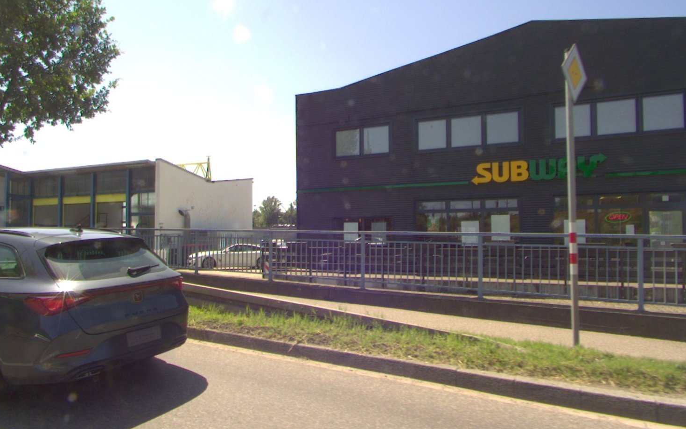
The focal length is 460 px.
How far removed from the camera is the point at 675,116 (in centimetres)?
1461

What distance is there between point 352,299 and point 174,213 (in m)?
22.3

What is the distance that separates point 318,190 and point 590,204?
9527 millimetres

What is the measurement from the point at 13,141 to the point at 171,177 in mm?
18137

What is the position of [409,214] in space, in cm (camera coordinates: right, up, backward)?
(244, -2, -1724)

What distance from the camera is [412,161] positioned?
1729 centimetres

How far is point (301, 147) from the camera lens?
62.1 ft

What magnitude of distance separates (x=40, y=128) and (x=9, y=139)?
3.49 ft

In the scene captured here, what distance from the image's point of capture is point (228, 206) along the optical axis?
1333 inches

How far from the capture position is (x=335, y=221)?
18.4m

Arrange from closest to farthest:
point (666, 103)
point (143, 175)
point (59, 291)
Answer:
point (59, 291)
point (666, 103)
point (143, 175)

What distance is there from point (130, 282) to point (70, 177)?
31187 millimetres

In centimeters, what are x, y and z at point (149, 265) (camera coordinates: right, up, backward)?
(-183, -46, -419)

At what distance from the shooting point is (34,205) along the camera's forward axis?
31182 millimetres

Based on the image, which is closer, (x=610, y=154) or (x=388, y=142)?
(x=610, y=154)

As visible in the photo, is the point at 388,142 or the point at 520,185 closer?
the point at 520,185

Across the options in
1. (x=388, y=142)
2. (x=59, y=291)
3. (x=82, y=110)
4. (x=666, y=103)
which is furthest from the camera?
(x=388, y=142)

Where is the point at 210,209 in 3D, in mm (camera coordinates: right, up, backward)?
(-9377, 332, -31757)

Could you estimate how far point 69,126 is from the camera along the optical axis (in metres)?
11.3

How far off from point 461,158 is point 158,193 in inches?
732

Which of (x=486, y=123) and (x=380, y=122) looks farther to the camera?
(x=380, y=122)

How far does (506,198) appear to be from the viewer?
1616 cm

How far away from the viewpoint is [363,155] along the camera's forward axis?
18.1m
